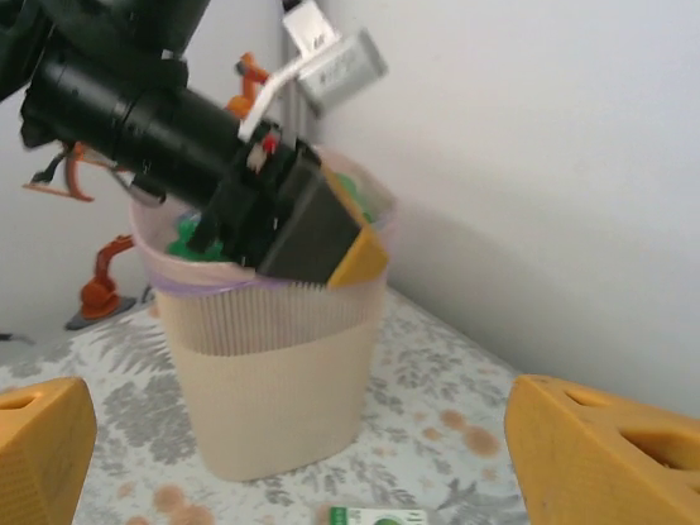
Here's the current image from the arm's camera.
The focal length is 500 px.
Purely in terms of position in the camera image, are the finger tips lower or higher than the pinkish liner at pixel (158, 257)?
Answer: lower
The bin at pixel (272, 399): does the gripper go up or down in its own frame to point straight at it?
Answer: down
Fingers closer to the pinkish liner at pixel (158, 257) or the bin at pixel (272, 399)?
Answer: pinkish liner
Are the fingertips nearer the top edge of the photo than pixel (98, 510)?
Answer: yes
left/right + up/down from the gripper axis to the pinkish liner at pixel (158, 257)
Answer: 0.110 m left; 0.128 m down
